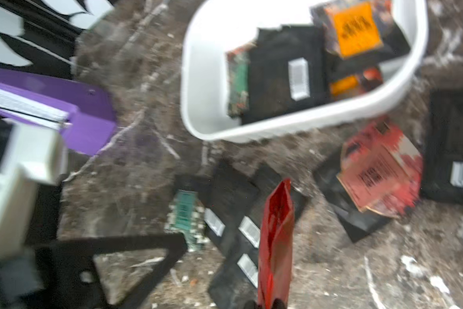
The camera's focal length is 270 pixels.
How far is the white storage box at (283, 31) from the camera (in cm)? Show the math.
Real size ≈ 24.8 cm
Edge pixels: (182, 52), (425, 3)
Size in pixels = √((425 − 182)² + (52 − 3)²) = 248 px
Distance from the camera = focal length × real size / size in pixels = 270 × 24.8 / 248 = 27.0 cm
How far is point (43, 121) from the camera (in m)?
0.45
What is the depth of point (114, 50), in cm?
55.9
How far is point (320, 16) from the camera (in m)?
0.28
